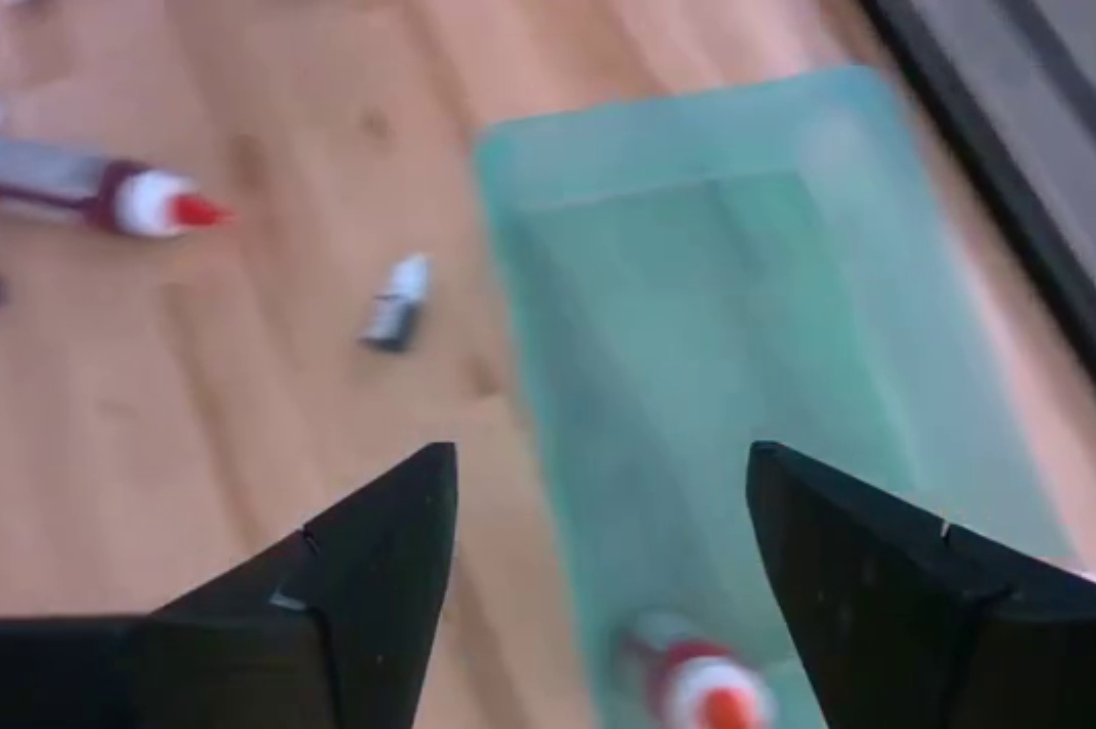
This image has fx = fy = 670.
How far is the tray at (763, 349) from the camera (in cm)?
34.1
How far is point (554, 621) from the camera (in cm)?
29.4
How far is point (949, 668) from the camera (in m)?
0.066
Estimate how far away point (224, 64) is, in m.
0.349
